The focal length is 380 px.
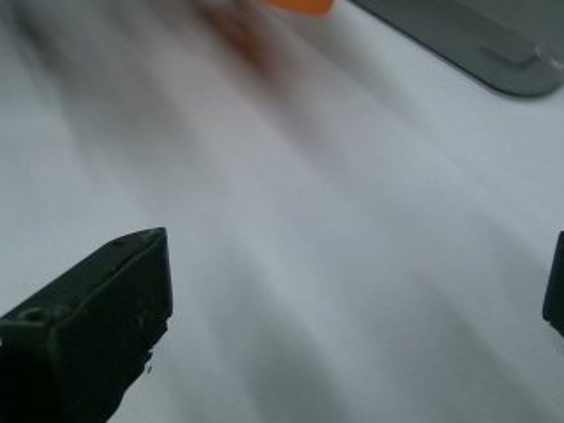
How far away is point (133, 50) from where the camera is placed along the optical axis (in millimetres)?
219

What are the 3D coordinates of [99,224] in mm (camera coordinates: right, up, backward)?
(-71, -5, -156)

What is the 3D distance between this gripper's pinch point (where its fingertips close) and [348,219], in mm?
29

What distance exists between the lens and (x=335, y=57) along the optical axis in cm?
19.0

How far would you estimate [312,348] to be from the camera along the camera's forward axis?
0.384ft

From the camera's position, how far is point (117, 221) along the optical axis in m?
0.16

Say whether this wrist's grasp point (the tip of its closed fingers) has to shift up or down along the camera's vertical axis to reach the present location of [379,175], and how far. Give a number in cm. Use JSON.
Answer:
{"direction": "up", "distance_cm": 2.1}

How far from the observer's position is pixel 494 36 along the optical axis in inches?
7.10

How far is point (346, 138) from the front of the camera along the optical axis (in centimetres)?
16.0

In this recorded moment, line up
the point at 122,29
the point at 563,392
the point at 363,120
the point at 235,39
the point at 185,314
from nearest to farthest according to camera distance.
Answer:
1. the point at 563,392
2. the point at 185,314
3. the point at 363,120
4. the point at 235,39
5. the point at 122,29

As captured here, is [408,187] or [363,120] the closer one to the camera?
[408,187]

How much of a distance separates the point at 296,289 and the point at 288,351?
0.066 ft

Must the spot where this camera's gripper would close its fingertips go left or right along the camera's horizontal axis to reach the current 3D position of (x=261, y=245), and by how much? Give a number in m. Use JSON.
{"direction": "left", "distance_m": 0.027}

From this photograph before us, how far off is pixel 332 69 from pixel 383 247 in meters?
0.10

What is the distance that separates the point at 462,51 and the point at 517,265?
0.11 metres

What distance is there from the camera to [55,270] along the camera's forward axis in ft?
0.48

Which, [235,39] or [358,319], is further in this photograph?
[235,39]

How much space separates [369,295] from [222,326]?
0.159 feet

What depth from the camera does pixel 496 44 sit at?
17.7 centimetres

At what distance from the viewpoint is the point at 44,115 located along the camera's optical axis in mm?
199

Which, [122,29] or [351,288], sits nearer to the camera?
[351,288]

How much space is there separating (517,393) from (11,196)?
0.661ft

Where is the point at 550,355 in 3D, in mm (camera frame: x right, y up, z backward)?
(78, -42, -104)

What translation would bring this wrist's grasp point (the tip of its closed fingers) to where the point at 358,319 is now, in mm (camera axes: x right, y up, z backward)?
(5, -28, -8)

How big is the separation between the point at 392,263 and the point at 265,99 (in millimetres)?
99

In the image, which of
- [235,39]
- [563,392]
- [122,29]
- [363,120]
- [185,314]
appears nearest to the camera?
[563,392]

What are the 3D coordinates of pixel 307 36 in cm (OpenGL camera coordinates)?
(1.4, 9.3, -20.3)
